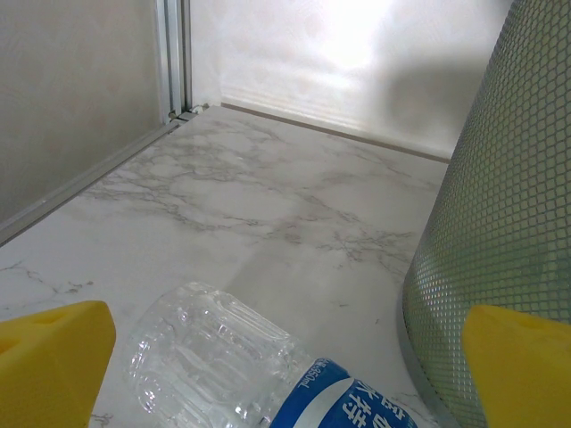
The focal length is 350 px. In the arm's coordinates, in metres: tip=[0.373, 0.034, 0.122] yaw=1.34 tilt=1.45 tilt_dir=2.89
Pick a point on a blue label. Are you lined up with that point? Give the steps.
Blue label: at (327, 399)
Going straight down, the gripper lands at: (267, 410)
Offset right in the image ≈ 0.023 m
Offset up in the image ≈ 0.003 m
Image right, in the arm's axes = (cos(yaw), sin(yaw)) = (cos(1.34), sin(1.34)) = (0.229, 0.973)
Image up, in the arm's axes = (-sin(yaw), cos(yaw)) = (-0.973, 0.229)
Move = offset right × image right + offset up × image up = 0.023 × (0.229, 0.973) + 0.003 × (-0.973, 0.229) = (0.002, 0.023) m
Target = tip + move = (0.373, 0.034) + (0.002, 0.023) = (0.375, 0.057) m
Distance to move = √(0.002² + 0.023²) = 0.023 m
Lined up (within 0.02 m)? 0.023 ≥ 0.02, so no
